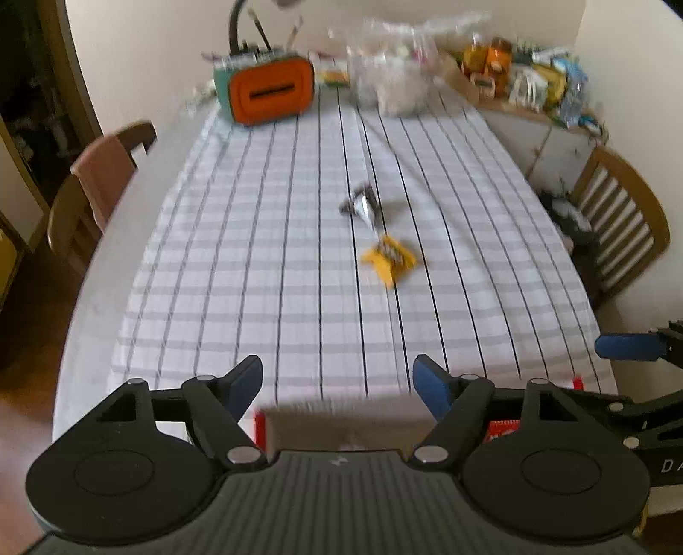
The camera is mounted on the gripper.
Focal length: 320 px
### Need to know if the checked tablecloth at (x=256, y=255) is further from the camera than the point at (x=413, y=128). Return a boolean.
False

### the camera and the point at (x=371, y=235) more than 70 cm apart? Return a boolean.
False

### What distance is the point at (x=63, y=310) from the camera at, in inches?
The camera is 19.3 in from the point at (x=63, y=310).

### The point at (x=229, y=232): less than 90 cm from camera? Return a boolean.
True

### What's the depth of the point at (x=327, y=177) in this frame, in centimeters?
It's roughly 51.0 cm from the lens.

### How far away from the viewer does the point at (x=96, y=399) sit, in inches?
It's roughly 11.3 in from the lens.

